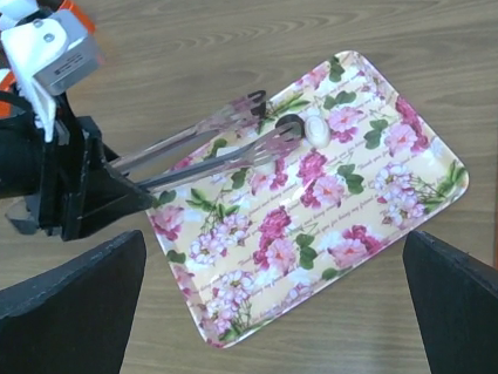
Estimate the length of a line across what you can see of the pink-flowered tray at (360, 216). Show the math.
True size ~ 29.8 cm
Edge pixels: (174, 275), (417, 113)
Apparent size = sqrt((417 - 174)**2 + (275 - 113)**2) = 292 px
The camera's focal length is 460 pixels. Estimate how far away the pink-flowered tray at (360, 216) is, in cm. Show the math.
Distance from the camera = focal length * true size / apparent size = 460 * 29.8 / 292 = 46.9 cm
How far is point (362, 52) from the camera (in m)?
0.519
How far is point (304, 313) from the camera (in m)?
0.436
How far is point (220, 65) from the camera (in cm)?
58.1
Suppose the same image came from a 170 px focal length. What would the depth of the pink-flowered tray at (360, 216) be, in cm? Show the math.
Distance from the camera = focal length * true size / apparent size = 170 * 29.8 / 292 = 17.3 cm
